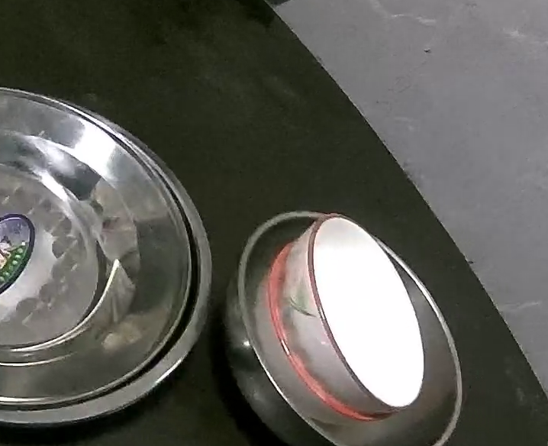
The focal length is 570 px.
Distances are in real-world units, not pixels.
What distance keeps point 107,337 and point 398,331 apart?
5.10 inches

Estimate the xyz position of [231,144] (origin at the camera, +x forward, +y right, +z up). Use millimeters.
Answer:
(371, -27, 52)

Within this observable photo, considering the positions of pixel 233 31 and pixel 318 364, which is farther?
pixel 233 31

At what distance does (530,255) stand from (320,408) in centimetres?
28.7

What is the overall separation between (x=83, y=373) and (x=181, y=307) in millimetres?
52

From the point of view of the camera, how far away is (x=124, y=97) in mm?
343

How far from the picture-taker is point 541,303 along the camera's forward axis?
0.419 metres

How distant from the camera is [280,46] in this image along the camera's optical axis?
0.520 meters

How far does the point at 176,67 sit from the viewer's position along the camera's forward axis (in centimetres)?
39.9

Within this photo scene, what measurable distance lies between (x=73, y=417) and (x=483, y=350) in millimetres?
313

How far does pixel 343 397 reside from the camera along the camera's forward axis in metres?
0.209

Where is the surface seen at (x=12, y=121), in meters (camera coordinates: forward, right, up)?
(0.245, -0.120, 0.052)

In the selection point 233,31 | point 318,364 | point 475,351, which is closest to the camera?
point 318,364

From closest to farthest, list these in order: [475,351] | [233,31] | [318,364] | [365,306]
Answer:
[318,364], [365,306], [475,351], [233,31]

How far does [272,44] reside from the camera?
1.683 ft

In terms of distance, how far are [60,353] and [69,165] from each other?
9.7 centimetres

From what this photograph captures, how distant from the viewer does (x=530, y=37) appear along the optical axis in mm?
403

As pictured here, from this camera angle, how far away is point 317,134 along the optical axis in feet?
1.460

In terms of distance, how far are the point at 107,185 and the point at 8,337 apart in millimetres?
90

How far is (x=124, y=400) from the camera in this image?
0.613 feet

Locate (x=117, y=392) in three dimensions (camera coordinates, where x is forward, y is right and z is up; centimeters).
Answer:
(18.7, -5.5, -5.9)

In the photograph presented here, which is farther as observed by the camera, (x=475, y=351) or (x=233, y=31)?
(x=233, y=31)

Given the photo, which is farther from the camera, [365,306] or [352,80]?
[352,80]
